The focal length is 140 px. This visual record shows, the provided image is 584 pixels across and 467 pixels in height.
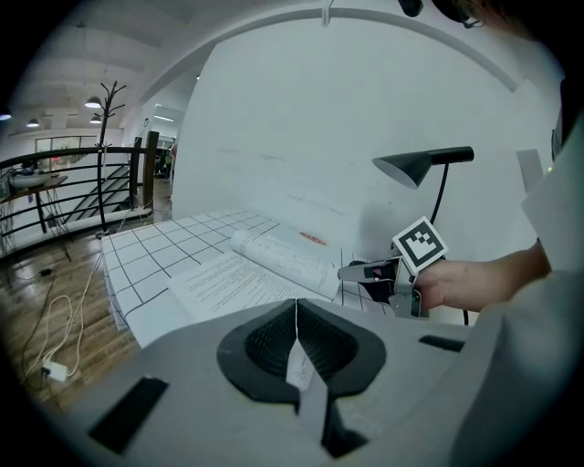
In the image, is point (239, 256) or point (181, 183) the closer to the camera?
point (239, 256)

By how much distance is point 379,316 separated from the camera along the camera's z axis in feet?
0.215

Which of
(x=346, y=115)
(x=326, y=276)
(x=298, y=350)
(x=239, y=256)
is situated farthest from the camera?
(x=346, y=115)

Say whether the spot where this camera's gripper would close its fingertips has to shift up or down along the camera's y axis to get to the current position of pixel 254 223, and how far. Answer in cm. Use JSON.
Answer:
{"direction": "up", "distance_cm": 9.3}

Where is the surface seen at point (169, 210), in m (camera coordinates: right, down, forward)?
(-1.378, -0.248, 1.233)

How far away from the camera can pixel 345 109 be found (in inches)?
17.93

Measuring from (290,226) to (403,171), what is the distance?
1.610 ft

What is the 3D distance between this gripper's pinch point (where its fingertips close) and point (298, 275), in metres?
0.173

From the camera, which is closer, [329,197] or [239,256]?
[239,256]

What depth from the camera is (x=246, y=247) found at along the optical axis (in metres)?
0.314

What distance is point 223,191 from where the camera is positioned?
78.2 centimetres

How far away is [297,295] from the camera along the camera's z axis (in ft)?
0.851

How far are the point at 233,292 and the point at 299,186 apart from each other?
1.700 feet

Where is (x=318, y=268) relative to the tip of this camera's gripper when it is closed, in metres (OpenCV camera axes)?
(0.046, 0.023, 0.171)

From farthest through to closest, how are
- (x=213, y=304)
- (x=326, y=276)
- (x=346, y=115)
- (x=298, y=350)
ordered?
(x=346, y=115)
(x=326, y=276)
(x=213, y=304)
(x=298, y=350)

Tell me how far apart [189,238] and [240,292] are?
0.234 meters

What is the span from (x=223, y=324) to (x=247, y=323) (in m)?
0.014

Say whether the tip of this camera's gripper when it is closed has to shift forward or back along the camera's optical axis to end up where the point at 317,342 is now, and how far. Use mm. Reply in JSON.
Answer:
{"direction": "back", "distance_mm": 36}

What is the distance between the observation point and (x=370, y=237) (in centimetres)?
54.2

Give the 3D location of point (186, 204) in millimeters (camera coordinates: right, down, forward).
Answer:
(-871, -228, 964)

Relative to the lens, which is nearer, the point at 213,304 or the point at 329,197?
the point at 213,304

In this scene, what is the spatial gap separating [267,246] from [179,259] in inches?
8.02

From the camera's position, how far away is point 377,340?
4.6cm

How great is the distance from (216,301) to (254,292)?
6.9cm

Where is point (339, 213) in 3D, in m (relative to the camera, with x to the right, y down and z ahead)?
(0.204, -0.079, 0.572)

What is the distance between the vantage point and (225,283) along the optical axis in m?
0.239

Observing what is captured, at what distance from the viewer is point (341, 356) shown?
55mm
